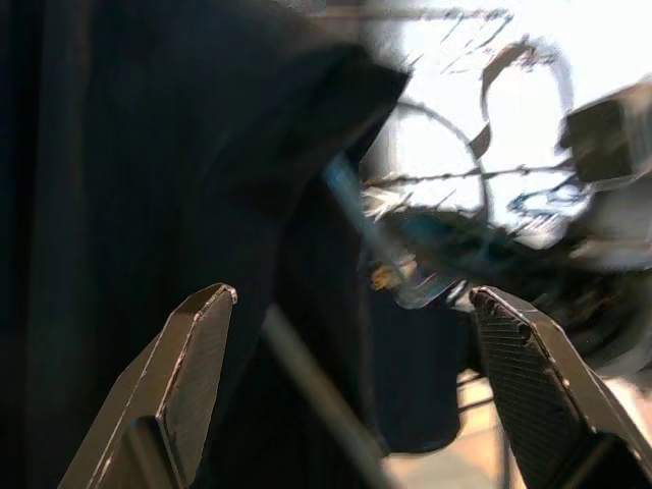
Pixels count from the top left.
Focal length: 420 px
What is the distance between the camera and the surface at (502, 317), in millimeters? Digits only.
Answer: 97
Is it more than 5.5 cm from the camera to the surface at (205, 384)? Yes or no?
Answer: Yes.
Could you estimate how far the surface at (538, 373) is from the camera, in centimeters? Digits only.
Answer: 7.9
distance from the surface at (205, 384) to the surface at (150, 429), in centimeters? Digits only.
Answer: 2.1
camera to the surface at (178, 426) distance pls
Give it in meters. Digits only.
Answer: 0.074
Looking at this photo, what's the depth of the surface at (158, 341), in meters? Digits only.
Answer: 0.080
